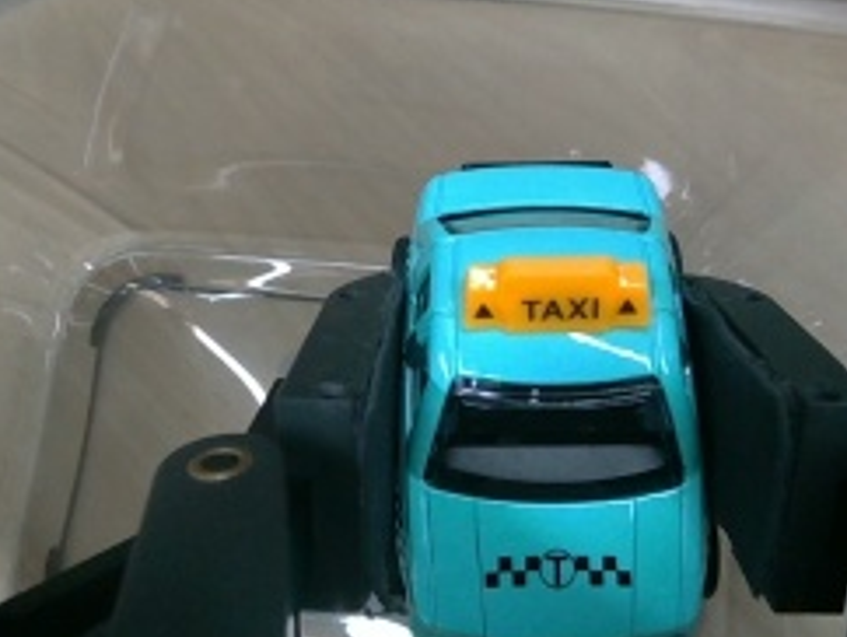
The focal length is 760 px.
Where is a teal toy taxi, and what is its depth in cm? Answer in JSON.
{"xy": [554, 533], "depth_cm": 8.1}
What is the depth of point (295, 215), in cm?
23.2
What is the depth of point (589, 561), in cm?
8.1
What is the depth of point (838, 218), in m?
0.224
